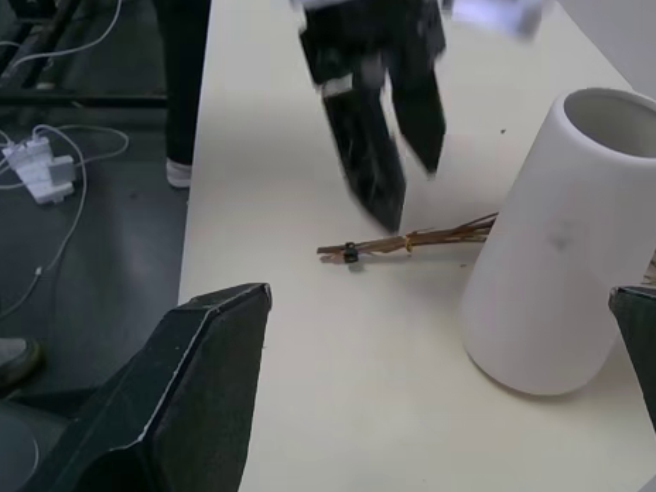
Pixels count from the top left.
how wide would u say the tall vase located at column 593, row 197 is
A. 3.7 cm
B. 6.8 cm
B.
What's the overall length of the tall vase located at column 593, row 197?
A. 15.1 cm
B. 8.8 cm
A.
